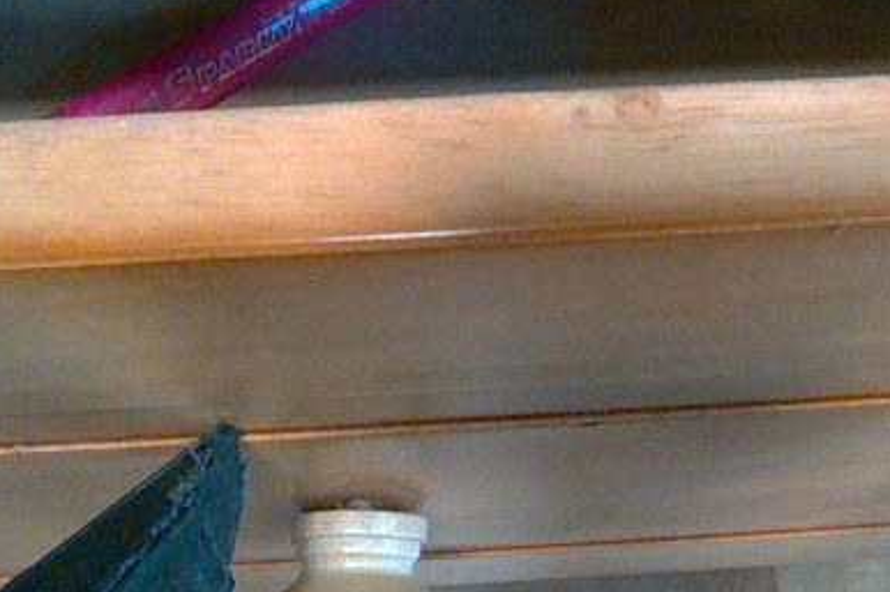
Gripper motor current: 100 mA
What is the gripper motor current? The gripper motor current is 100 mA.
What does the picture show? A close view of an open wooden drawer with a pale knob, a pink marker-like object inside it, and a dark gripper finger in front.
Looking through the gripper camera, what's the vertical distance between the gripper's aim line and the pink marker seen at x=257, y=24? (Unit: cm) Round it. up by 1
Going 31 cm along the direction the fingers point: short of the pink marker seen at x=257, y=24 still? No.
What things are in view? Wooden drawer, pale knob, pink marker-like object, dark gripper finger
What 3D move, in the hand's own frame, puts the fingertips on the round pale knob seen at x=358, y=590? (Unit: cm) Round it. left by 3, then down by 2, then back by 1
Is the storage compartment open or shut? Open
